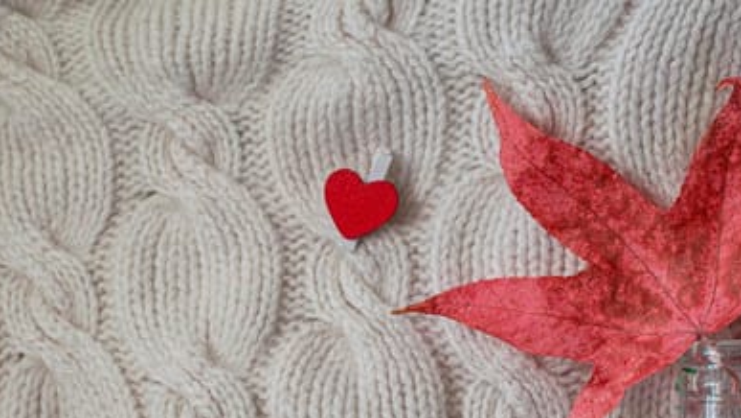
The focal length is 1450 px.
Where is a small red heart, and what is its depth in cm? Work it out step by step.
Pixel: (359, 204)
Endpoints: (326, 192), (393, 213)
Span in the image = sqrt((393 - 326)**2 + (213 - 192)**2) = 70 px
Physical span ~ 1.9 cm
Distance = focal length * physical span / span in the image = 1450 * 1.9 / 70 = 39.4 cm
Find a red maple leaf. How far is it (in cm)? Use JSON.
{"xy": [632, 257], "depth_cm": 36.3}
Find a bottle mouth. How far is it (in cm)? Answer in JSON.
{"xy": [734, 369], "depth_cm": 35.5}
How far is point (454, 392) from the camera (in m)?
0.389
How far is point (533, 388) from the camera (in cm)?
38.4
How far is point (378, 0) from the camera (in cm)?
39.6
